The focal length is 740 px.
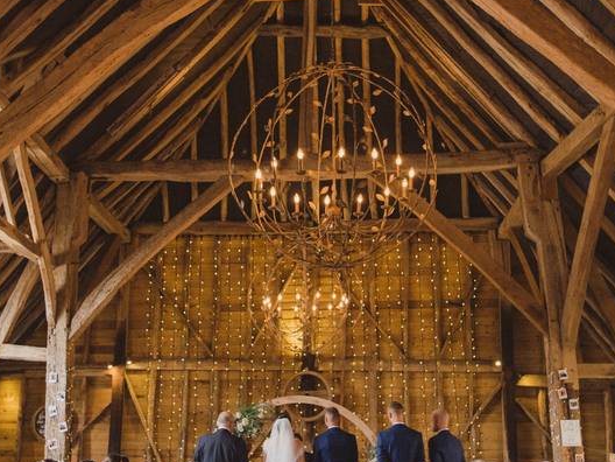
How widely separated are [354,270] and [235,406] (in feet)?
10.4

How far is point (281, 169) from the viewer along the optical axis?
993cm

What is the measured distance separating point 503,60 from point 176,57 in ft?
13.9

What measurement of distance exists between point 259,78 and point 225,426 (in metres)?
6.28

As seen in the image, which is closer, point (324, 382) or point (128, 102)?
point (128, 102)

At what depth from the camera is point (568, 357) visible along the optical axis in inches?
355

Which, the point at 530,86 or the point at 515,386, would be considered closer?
the point at 530,86

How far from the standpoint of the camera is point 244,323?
13.0 meters

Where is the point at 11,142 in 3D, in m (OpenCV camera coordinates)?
(-2.31, -0.68, 5.80)

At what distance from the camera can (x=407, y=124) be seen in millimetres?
12520

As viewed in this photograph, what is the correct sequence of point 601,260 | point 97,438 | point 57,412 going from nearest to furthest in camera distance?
point 57,412 → point 601,260 → point 97,438

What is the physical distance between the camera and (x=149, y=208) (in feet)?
43.8

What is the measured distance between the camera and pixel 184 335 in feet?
42.5

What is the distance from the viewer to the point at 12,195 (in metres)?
9.85

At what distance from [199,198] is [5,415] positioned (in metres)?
6.13

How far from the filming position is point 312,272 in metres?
12.7

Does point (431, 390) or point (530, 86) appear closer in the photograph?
point (530, 86)

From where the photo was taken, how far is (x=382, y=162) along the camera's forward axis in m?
5.73

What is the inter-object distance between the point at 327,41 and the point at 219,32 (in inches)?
89.8

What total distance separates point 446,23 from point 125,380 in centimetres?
790

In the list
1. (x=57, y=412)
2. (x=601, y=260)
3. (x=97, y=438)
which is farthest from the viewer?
(x=97, y=438)

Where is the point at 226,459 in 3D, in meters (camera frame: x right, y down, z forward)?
(-0.83, 2.33, 7.44)

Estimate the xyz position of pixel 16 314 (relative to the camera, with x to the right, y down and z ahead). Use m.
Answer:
(-4.13, 1.19, 10.43)
